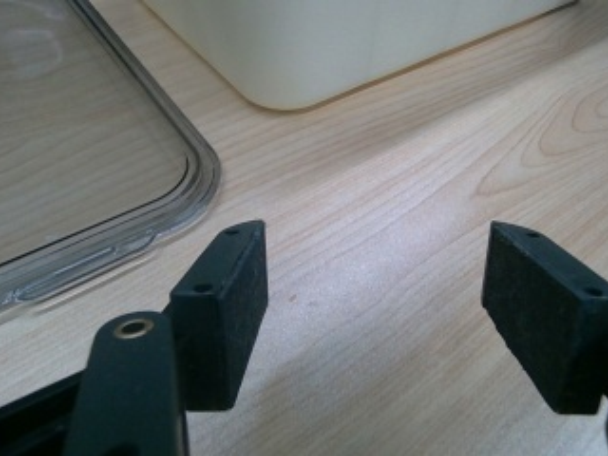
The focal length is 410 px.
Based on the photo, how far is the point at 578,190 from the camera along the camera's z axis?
166 mm

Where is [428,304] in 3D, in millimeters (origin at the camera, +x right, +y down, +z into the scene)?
(41, 25, 133)

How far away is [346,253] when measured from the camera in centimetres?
14.6

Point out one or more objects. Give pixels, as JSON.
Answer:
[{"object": "clear lid", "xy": [57, 143]}]

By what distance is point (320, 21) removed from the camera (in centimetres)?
16.3

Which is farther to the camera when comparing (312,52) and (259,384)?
(312,52)

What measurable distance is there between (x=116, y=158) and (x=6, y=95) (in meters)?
0.073

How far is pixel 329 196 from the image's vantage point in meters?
0.163

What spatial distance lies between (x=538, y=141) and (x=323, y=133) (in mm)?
102

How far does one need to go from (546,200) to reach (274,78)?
125mm

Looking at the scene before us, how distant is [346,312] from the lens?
0.131m

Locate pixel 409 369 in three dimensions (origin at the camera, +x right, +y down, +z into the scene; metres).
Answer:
(0.031, 0.042, 0.120)

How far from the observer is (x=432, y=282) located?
0.138m

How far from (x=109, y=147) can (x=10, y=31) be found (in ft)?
0.398

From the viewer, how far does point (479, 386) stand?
0.381 ft

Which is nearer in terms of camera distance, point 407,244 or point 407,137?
point 407,244

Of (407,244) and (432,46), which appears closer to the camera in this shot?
(407,244)

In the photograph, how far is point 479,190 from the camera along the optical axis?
0.166m
